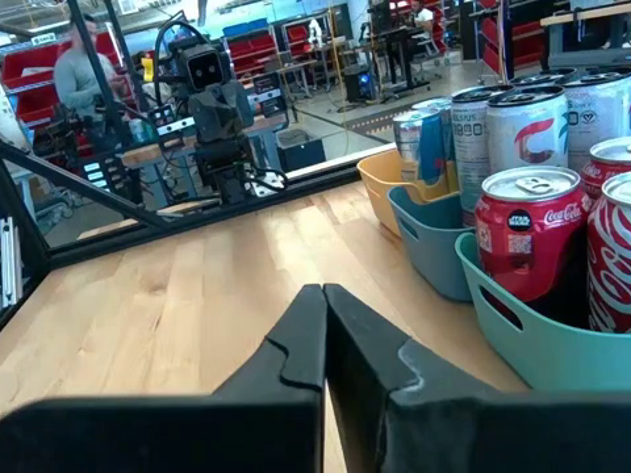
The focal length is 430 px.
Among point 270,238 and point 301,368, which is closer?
point 301,368

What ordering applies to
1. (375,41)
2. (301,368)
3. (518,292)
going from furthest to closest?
(375,41) → (518,292) → (301,368)

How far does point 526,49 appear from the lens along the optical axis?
262.4cm

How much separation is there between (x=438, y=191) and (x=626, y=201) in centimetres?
24.7

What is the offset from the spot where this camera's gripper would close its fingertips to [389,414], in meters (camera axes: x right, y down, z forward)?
(0.008, 0.007, -0.047)

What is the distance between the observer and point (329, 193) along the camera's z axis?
2.541 ft

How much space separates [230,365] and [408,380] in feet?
1.18

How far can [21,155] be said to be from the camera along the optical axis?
675mm

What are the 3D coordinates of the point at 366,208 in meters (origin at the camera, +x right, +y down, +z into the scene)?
(0.077, -0.044, 0.673)

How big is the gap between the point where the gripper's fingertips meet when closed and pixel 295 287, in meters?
0.40

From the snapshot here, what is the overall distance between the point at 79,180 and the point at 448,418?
2.697 ft

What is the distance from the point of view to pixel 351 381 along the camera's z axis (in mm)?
82

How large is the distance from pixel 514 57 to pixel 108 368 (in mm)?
2890

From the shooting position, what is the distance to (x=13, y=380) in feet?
1.50

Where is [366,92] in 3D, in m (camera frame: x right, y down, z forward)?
(0.522, -1.512, 4.548)

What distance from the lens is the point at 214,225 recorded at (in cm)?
77.6

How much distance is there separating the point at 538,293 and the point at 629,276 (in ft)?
0.18

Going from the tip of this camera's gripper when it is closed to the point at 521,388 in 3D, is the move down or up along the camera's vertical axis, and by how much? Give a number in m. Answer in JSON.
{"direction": "down", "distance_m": 0.086}

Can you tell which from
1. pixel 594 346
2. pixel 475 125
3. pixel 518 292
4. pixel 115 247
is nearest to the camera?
pixel 594 346

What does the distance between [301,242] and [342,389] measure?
0.53 metres

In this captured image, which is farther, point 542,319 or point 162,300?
point 162,300

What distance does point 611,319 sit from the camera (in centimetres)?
25.9

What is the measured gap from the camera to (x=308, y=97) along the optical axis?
4614mm

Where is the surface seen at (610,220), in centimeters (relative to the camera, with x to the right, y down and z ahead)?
(15.9, -0.9, 24.3)

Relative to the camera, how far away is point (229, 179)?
73.6 centimetres

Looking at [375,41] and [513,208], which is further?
[375,41]

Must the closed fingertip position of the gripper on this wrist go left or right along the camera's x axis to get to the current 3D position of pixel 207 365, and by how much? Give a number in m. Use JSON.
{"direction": "left", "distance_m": 0.107}
